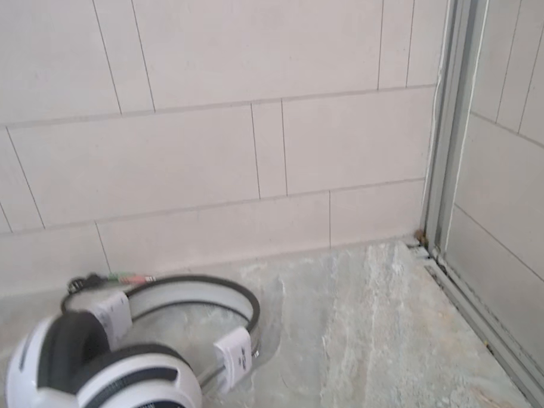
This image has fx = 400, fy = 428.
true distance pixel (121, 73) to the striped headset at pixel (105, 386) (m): 0.317
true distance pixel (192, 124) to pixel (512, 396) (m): 0.429
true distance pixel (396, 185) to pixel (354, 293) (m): 0.174
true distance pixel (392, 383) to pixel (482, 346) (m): 0.107
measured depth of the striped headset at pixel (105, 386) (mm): 276
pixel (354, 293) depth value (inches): 18.8
